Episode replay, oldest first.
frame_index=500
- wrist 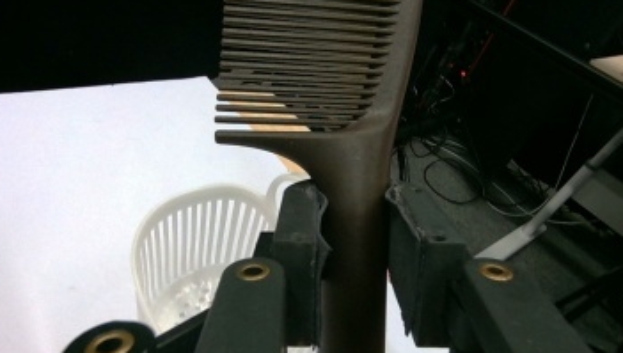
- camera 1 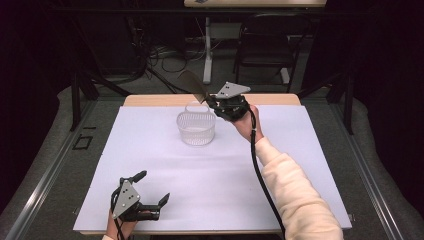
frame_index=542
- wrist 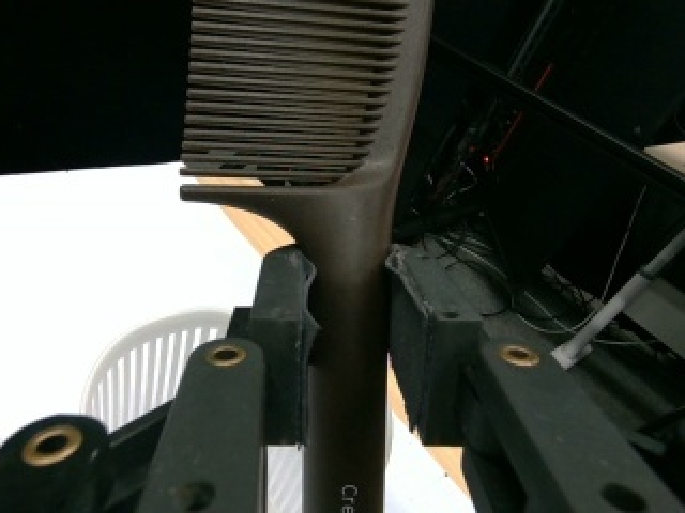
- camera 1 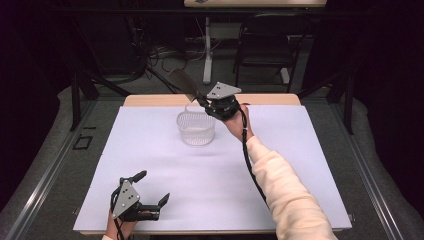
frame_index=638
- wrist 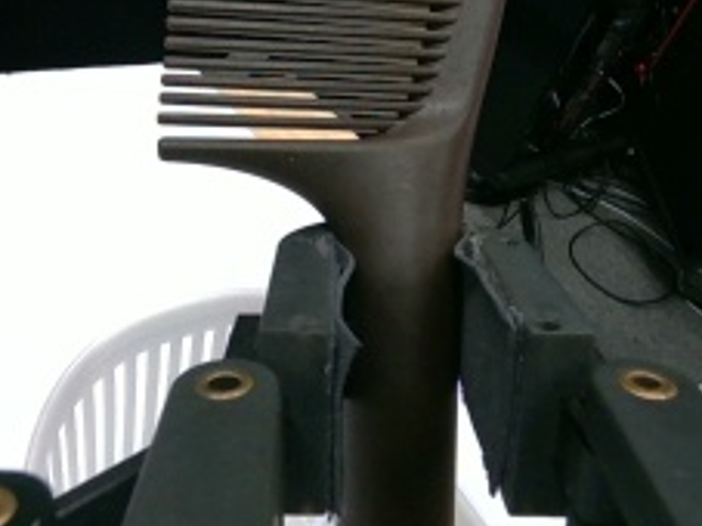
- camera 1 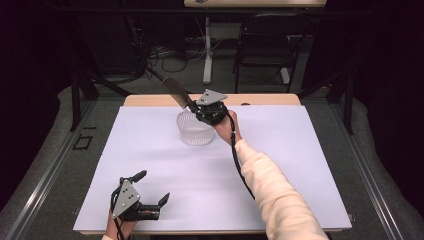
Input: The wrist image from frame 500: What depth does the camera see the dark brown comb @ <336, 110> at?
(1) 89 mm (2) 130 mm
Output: (1) 89 mm
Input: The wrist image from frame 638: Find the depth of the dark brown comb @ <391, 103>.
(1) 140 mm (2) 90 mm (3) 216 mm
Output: (2) 90 mm
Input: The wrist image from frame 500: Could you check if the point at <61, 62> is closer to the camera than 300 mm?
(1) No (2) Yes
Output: (1) No
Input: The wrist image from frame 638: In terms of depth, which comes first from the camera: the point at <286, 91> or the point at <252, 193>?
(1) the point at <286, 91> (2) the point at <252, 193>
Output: (1) the point at <286, 91>
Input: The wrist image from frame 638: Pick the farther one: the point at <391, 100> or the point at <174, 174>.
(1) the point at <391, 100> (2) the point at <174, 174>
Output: (2) the point at <174, 174>
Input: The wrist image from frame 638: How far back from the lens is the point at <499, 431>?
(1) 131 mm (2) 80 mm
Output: (2) 80 mm
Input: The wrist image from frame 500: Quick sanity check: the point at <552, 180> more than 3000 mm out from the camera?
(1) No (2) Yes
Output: (1) No
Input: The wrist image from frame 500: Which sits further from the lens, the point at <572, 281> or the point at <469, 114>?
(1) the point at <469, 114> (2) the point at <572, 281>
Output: (1) the point at <469, 114>
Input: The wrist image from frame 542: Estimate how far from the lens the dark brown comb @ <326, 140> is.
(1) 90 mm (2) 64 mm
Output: (1) 90 mm
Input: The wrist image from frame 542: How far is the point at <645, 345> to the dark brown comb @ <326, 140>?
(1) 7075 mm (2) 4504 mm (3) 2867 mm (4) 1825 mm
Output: (4) 1825 mm
